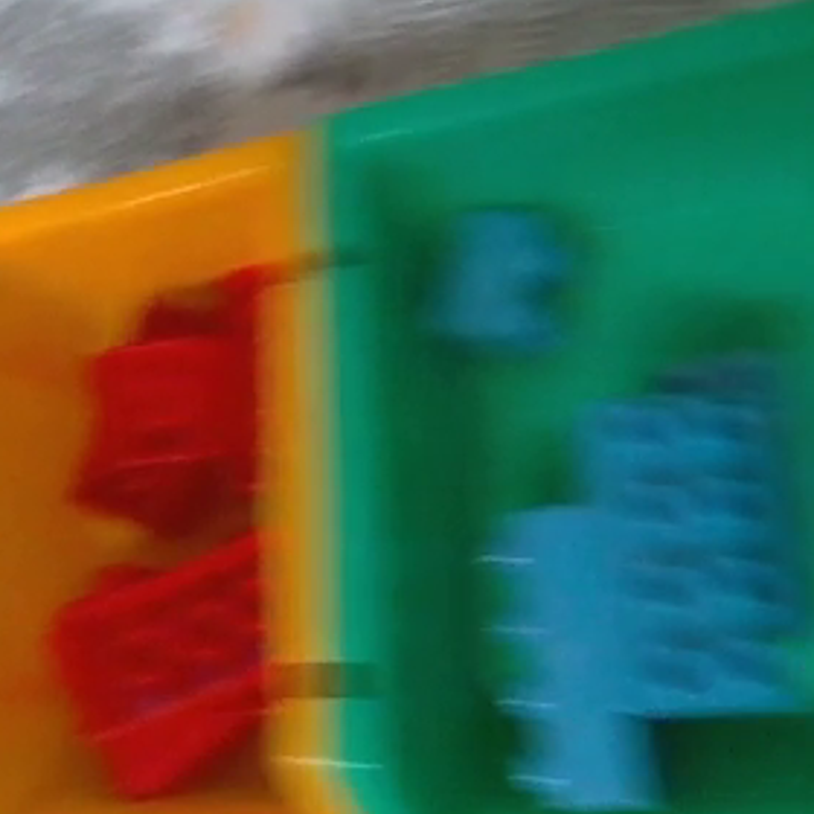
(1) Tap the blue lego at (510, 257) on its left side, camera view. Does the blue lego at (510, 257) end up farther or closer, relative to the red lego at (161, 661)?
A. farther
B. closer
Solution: A
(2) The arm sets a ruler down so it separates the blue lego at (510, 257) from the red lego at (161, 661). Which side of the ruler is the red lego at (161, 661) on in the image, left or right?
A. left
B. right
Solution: A
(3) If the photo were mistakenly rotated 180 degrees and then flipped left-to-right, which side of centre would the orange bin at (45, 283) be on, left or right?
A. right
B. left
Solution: B
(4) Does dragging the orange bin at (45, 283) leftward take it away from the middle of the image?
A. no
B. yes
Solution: B
